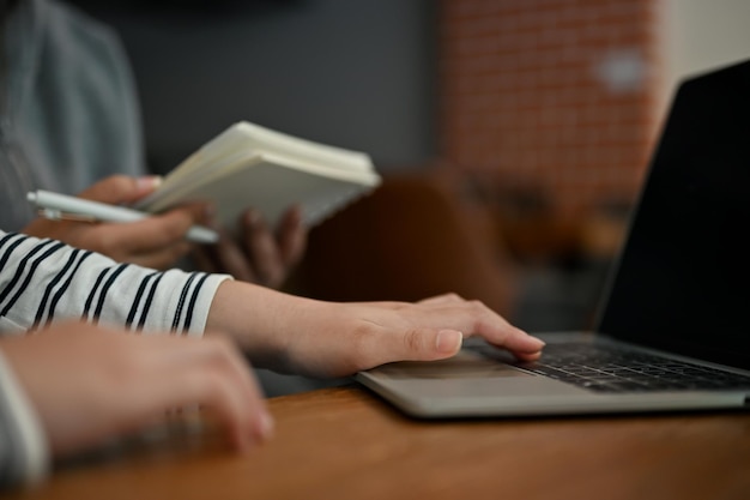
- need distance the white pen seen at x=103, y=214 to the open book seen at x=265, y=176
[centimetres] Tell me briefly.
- Close to 11.9cm.
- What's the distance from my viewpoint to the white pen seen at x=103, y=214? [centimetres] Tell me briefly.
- Somewhere near 87.0cm.
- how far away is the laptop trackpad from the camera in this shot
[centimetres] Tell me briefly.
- About 69.4cm.
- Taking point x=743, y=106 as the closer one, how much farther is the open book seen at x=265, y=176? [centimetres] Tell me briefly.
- Roughly 12.0cm farther from the camera.
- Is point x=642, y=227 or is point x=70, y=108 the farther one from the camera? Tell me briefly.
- Point x=70, y=108.
